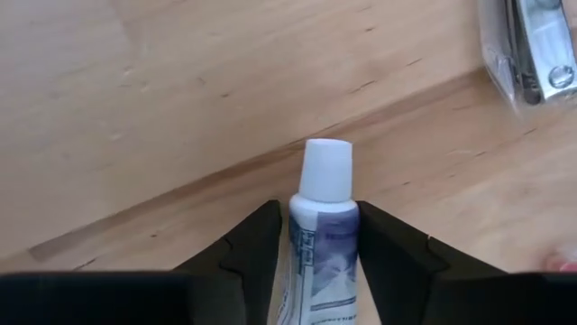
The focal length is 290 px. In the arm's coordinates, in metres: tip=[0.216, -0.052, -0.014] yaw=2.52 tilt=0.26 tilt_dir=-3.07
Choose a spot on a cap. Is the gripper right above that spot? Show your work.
Cap: pixel (326, 171)
Where the gripper would land: (317, 216)
Offset right in the picture ≈ -0.002 m
Offset up in the picture ≈ 0.020 m
Picture right, in the arm's axes = (cos(yaw), sin(yaw)) = (cos(2.52), sin(2.52)) = (-0.813, 0.582)
Picture up, in the arm's axes = (-sin(yaw), cos(yaw)) = (-0.582, -0.813)
Move = offset right × picture right + offset up × picture up = -0.002 × (-0.813, 0.582) + 0.020 × (-0.582, -0.813) = (-0.010, -0.017) m
Goal = tip + move = (0.216, -0.052) + (-0.010, -0.017) = (0.206, -0.069) m
Length of the move = √((-0.010)² + (-0.017)²) = 0.01972 m
Lined up (within 0.02 m)? 0.01972 < 0.02, so yes
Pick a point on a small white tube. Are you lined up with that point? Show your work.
Small white tube: pixel (322, 236)
Where the gripper would land: (317, 216)
Offset right in the picture ≈ -0.004 m
Offset up in the picture ≈ 0.001 m
Picture right, in the arm's axes = (cos(yaw), sin(yaw)) = (cos(2.52), sin(2.52)) = (-0.813, 0.582)
Picture up, in the arm's axes = (-sin(yaw), cos(yaw)) = (-0.582, -0.813)
Move = offset right × picture right + offset up × picture up = -0.004 × (-0.813, 0.582) + 0.001 × (-0.582, -0.813) = (0.003, -0.003) m
Goal = tip + move = (0.216, -0.052) + (0.003, -0.003) = (0.219, -0.055) m
Length of the move = √(0.003² + (-0.003)²) = 0.004 m
Lined up (within 0.02 m)? 0.004 < 0.02, so yes
